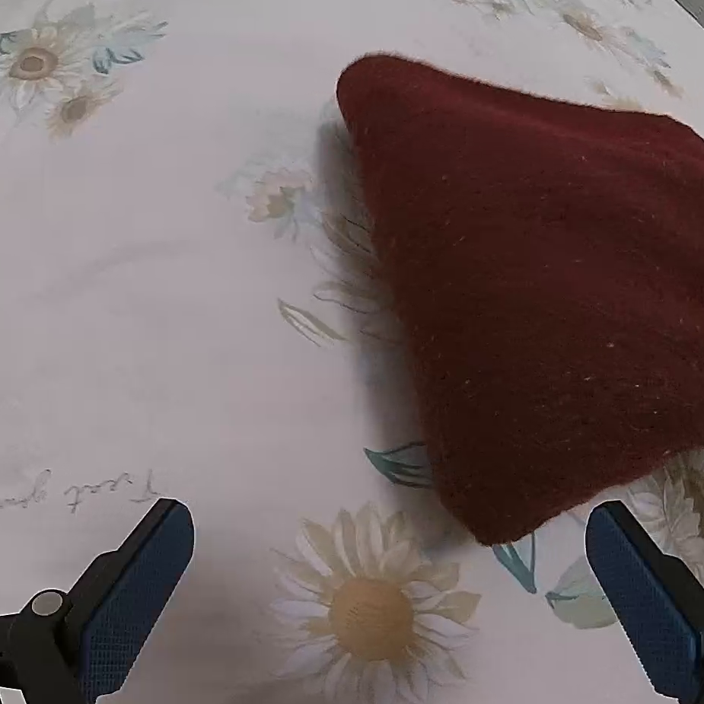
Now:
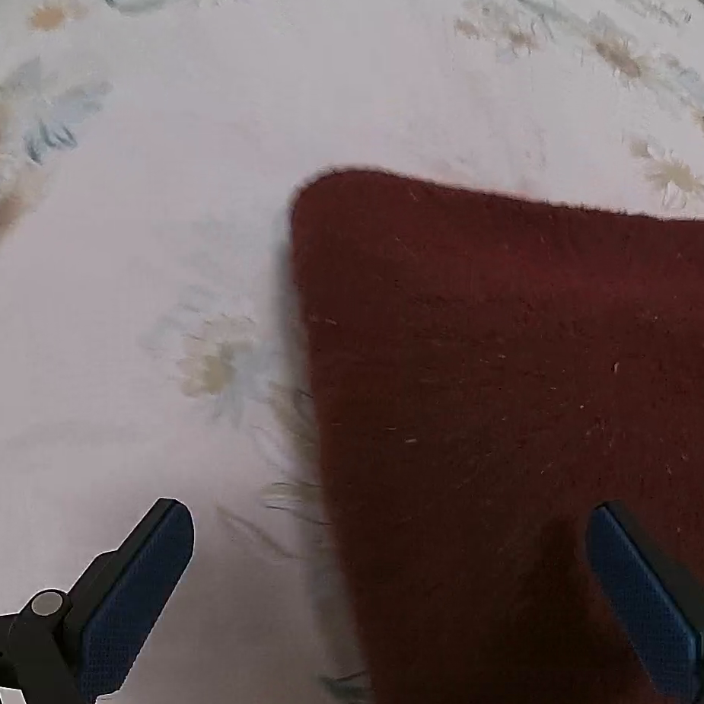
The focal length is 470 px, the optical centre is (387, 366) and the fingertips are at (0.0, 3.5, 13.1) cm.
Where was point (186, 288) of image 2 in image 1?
[251, 152]
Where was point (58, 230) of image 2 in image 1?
[133, 115]
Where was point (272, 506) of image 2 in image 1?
[324, 299]
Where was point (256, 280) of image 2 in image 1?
[308, 147]
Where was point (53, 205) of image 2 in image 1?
[126, 98]
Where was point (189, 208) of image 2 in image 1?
[250, 100]
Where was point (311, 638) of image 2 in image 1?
[359, 415]
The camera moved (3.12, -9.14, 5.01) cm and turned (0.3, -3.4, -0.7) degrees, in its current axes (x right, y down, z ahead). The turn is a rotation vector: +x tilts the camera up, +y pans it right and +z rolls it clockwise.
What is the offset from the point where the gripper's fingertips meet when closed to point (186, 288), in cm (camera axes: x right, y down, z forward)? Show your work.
In image 1: (251, 152)
Lens distortion: too large to triangulate
Estimated depth ≈ 20.8 cm
Right of the camera ≈ -9.7 cm
Down from the camera ≈ -3.7 cm
From the fingertips = (right, down, depth) - fingertips = (-9.7, -3.7, 20.8) - (0.0, 3.5, 13.1) = (-9.7, -7.2, 7.7) cm
Would closing now pinch that exact spot? no
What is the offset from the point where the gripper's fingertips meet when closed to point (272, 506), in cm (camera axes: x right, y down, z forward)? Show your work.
In image 1: (324, 299)
Lens distortion: small
With the camera's turn undone = (324, 299) rotated by (-0.3, 3.4, 0.7) degrees = (353, 301)
Shift in y = 301 - 506 = -205 px
Pixels from centre = 301 - 366 = -65 px
Depth = (focal length * move down - pixels from centre * move ahead) / shift = (470 * (-9.14) - (-65) * 5.01) / (-205) = (-4295.8 - (-325.65)) / (-205) = -3970.15 / (-205) = 19.4 cm
Right of the camera ≈ -5.0 cm
Down from the camera ≈ 6.1 cm
From the fingertips = (right, down, depth) - fingertips = (-5.0, 6.1, 19.4) - (0.0, 3.5, 13.1) = (-5.0, 2.6, 6.3) cm
Would closing now pinch that exact spot? no
